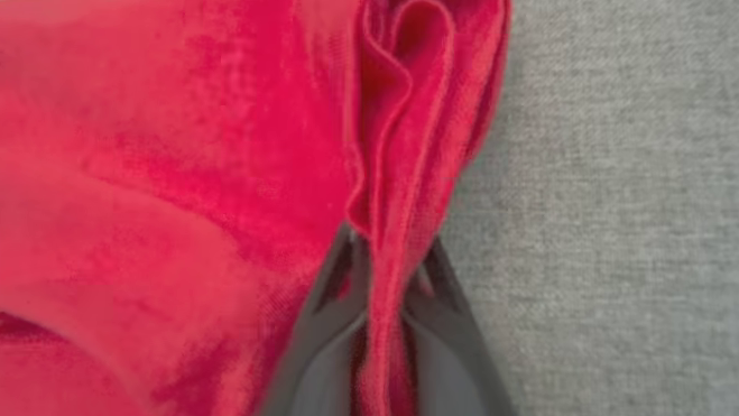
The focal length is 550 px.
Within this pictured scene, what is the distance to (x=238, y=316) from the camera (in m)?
0.10

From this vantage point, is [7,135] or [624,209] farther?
[7,135]

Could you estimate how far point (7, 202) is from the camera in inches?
4.70

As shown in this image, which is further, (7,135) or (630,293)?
(7,135)

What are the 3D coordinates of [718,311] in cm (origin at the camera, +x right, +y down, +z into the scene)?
(5.4, 1.6, 8.5)

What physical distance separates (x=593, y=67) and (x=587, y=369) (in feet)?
0.18

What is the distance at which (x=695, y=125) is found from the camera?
0.307 feet

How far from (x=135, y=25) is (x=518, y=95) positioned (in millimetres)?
81

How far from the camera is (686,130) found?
94mm

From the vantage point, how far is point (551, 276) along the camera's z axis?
0.09 metres

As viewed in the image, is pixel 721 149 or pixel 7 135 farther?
pixel 7 135

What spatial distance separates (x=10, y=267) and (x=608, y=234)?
0.395ft

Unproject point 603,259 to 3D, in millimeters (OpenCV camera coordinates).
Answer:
(39, 8, 92)

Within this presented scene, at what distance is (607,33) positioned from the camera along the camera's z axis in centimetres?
10.3

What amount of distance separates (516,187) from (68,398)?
0.10 m

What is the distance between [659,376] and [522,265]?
2.6cm

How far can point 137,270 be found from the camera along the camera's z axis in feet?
0.35

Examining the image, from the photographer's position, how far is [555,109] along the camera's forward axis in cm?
10.1

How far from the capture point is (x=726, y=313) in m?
0.09

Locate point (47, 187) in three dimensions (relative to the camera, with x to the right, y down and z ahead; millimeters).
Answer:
(-68, -4, 116)

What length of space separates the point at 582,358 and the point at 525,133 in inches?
1.57
